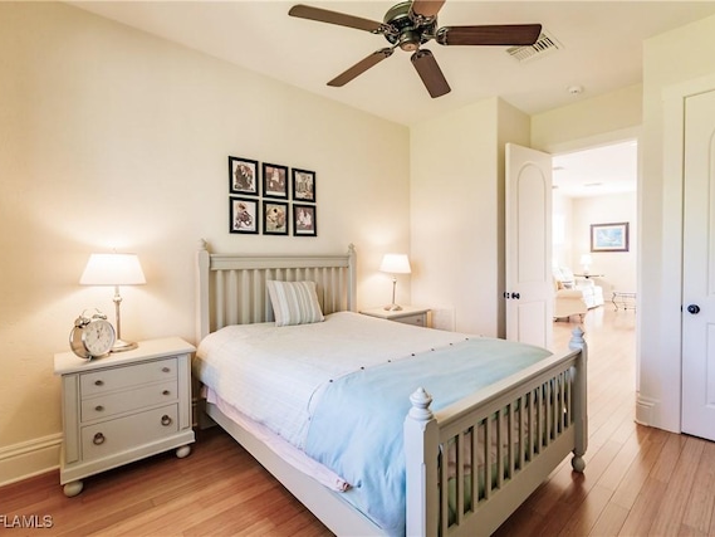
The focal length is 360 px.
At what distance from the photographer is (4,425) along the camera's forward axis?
6.90 ft

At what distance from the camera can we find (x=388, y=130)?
408cm

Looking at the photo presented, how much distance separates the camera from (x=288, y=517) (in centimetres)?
176

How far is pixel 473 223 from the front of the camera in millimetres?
3647

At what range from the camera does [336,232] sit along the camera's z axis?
3606 millimetres

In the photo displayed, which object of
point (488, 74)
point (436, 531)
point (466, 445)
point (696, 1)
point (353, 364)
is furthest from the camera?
point (488, 74)

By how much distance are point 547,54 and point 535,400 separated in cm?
254

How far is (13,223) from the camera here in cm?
212

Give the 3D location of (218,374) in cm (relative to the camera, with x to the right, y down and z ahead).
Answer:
(-86, 65, 228)

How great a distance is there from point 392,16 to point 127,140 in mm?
1877

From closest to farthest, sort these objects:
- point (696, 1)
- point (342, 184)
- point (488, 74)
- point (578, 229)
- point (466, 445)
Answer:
point (466, 445) → point (696, 1) → point (488, 74) → point (342, 184) → point (578, 229)

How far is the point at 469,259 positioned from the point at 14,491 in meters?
3.66

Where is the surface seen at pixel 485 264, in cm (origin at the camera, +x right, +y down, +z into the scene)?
(126, -4, 354)

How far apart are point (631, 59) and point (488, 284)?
2110 millimetres

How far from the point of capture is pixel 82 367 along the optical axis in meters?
1.95

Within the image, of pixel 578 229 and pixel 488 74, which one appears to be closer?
pixel 488 74

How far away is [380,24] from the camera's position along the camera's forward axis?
1.80 m

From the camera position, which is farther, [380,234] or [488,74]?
[380,234]

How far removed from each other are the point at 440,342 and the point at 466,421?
923 mm

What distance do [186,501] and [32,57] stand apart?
2.63m

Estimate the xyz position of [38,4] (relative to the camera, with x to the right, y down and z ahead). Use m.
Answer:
(-1.87, -1.55, 2.20)

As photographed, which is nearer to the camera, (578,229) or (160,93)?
(160,93)

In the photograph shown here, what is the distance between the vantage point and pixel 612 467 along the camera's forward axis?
2.06m
